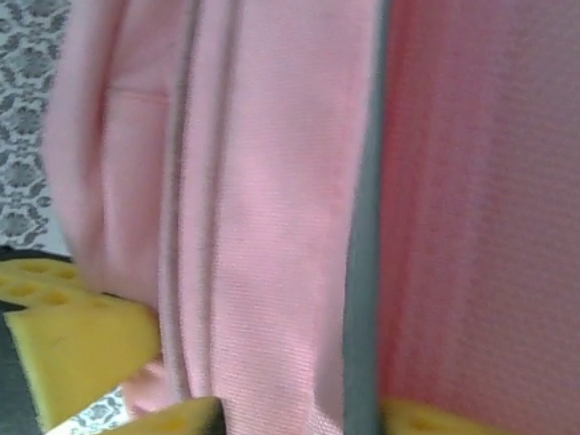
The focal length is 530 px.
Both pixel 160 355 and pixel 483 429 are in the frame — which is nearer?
pixel 483 429

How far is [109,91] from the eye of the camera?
0.493ft

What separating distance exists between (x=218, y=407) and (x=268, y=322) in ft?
0.094

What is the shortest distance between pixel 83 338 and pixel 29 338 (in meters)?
0.013

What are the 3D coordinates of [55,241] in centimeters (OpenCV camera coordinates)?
(-27.5, 2.8, 61.3)

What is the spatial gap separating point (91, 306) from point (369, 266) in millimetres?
94

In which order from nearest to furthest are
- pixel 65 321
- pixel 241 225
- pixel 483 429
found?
pixel 483 429
pixel 241 225
pixel 65 321

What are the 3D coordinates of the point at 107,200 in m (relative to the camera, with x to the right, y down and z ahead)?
(-0.053, -0.005, 0.151)

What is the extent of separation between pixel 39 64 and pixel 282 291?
0.512 meters

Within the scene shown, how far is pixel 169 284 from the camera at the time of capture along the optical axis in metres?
0.135

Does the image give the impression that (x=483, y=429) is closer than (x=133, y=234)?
Yes

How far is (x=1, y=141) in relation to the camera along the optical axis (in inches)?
21.22

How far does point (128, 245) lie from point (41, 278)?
0.120 feet

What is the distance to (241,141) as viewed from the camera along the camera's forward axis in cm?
11.7

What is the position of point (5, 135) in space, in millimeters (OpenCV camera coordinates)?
(-292, -85, 538)

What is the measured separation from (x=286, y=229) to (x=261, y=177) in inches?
0.52

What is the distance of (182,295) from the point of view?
0.129 m

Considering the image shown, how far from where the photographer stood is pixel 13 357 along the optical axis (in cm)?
14.1

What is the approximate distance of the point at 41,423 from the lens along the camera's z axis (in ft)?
0.466

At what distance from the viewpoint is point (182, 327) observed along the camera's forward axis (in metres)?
0.131

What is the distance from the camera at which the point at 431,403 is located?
8.9 centimetres

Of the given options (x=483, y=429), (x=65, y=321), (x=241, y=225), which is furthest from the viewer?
(x=65, y=321)
